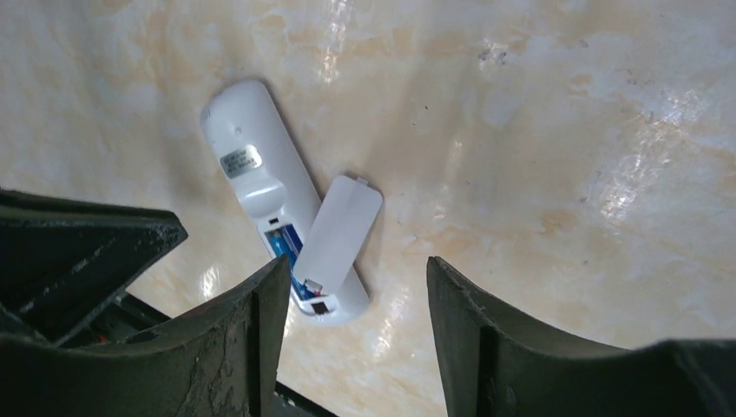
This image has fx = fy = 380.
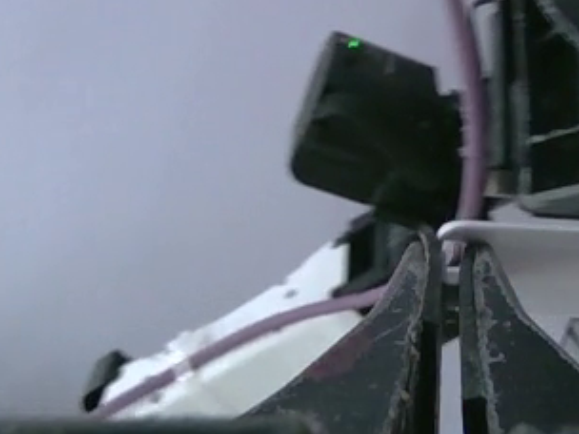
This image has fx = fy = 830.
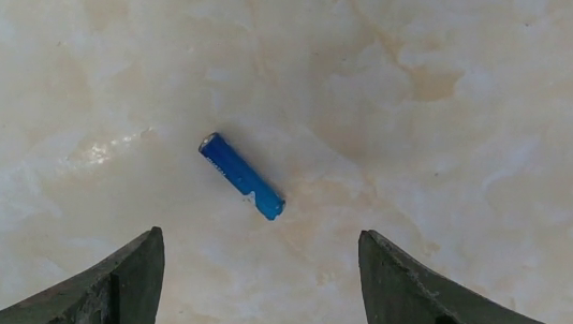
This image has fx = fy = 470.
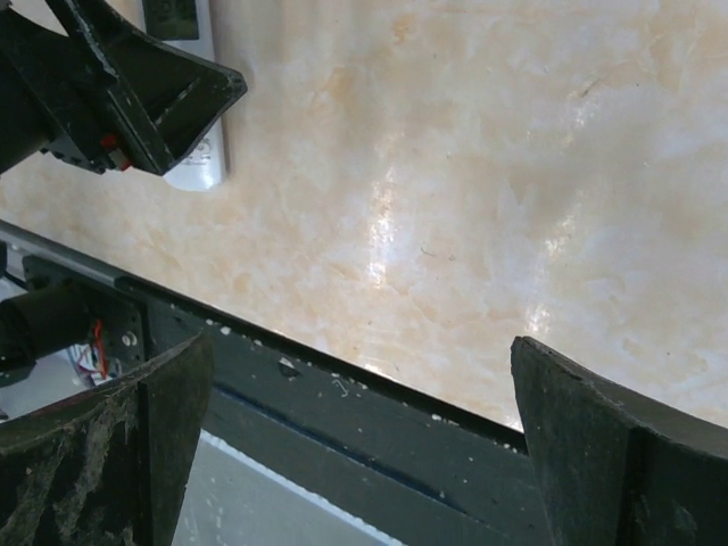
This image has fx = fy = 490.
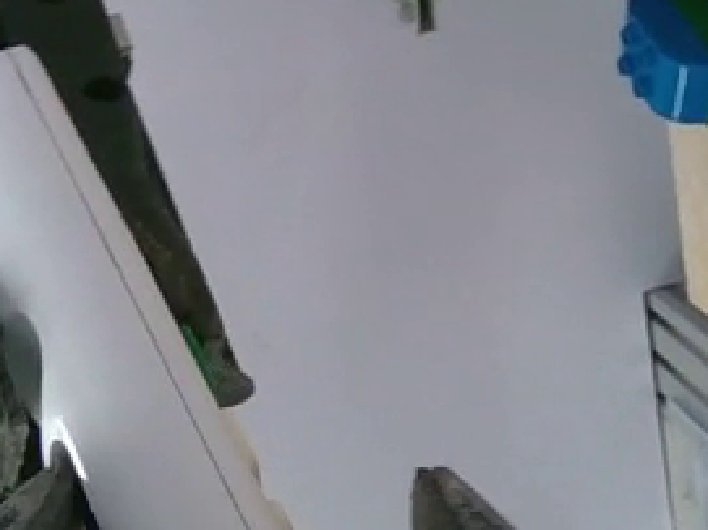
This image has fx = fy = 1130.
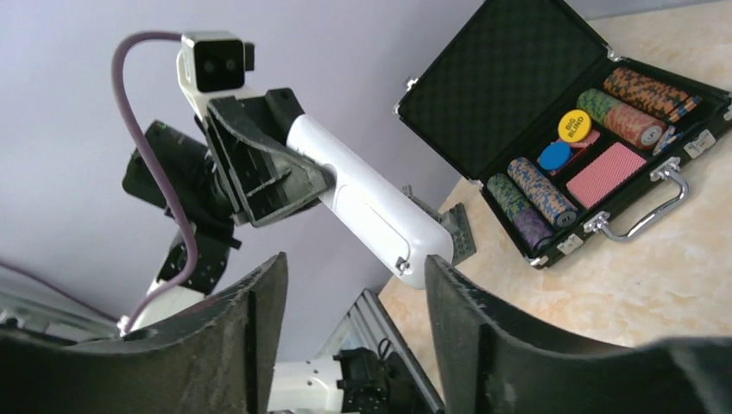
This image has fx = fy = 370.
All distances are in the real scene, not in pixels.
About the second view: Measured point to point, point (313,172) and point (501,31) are 12.3 centimetres apart.
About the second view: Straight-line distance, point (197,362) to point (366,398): 42.0 centimetres.
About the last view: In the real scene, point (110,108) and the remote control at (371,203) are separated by 61.4 centimetres, point to point.
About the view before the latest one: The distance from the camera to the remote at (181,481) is 12.1 centimetres.
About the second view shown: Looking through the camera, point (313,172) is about 39.4 centimetres away.
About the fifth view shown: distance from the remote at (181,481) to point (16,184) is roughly 5.4 centimetres
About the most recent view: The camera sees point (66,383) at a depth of 4.1 centimetres.
